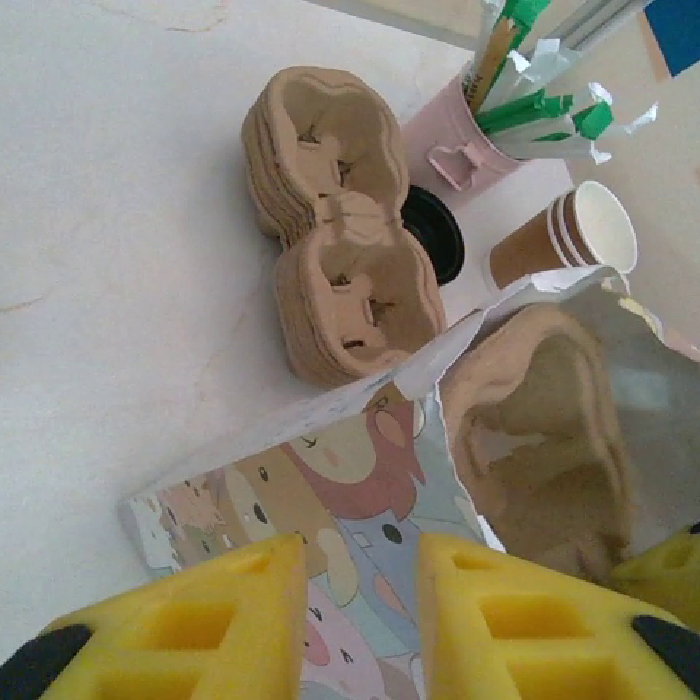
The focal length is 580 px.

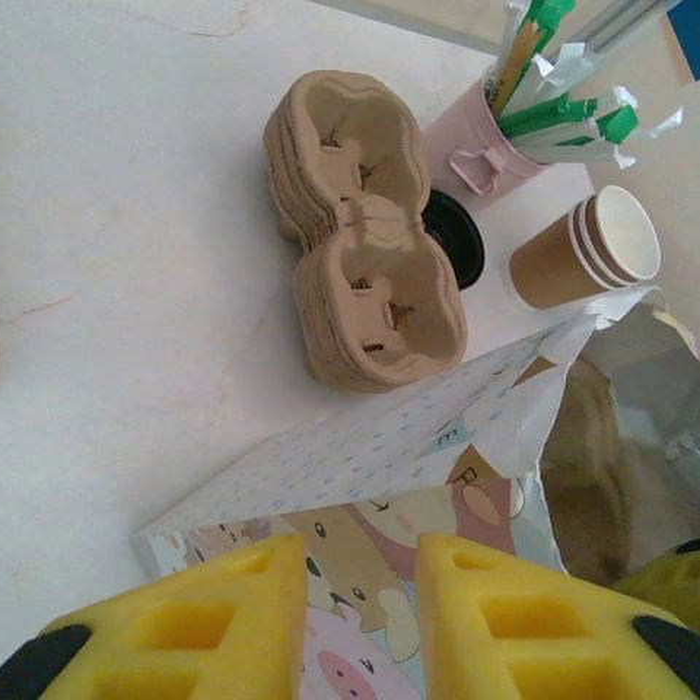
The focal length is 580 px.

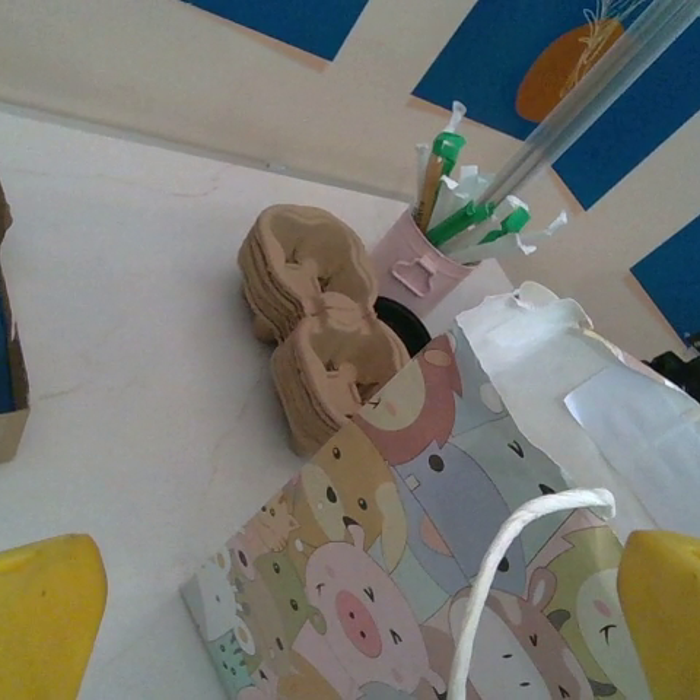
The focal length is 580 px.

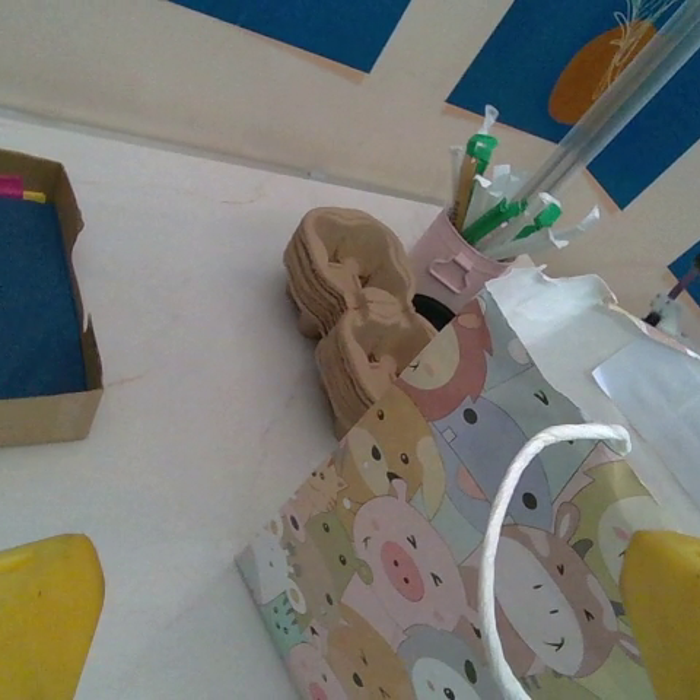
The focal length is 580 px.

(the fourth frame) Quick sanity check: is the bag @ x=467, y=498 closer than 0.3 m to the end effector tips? Yes
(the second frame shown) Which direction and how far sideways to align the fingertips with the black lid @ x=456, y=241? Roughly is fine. Probably 0.09 m right.
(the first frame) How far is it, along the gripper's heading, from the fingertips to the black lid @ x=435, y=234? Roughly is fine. Roughly 0.42 m.
